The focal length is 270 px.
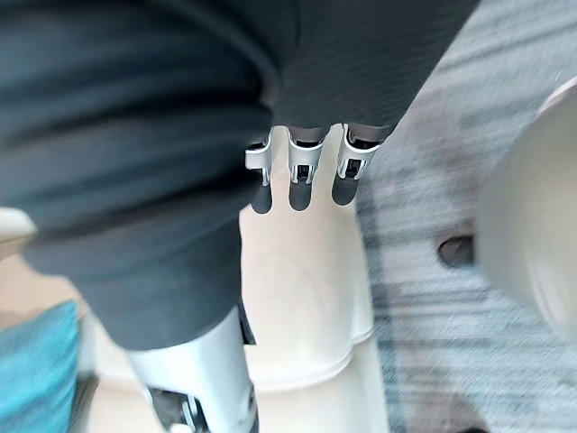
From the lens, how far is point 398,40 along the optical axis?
0.204 feet

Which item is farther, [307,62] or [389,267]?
[389,267]

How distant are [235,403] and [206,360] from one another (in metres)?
0.02

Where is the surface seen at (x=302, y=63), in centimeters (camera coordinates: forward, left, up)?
(6.5, -0.5, 3.9)

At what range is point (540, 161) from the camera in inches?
9.45

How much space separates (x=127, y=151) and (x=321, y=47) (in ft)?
0.15

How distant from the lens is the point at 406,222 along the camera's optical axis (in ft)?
1.87

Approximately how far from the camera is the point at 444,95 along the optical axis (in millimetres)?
552

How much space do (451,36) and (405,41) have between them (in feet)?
0.04

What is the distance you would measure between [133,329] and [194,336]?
0.01 metres

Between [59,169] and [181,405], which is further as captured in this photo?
[181,405]

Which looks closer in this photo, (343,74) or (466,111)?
(343,74)

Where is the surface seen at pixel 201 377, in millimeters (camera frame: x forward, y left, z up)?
(70, 20, -38)

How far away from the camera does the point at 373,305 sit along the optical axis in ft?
1.93

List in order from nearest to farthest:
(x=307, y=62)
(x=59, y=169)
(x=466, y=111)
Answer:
(x=59, y=169), (x=307, y=62), (x=466, y=111)

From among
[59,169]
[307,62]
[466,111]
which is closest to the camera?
[59,169]

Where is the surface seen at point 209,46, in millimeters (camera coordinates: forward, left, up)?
(47, 12, 31)

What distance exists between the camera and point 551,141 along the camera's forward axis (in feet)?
0.76

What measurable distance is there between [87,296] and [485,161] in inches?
25.14

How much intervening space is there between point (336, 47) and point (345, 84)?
13 millimetres

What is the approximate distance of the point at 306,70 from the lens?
0.07 metres

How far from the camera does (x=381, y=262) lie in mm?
586

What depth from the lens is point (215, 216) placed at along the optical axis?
59mm
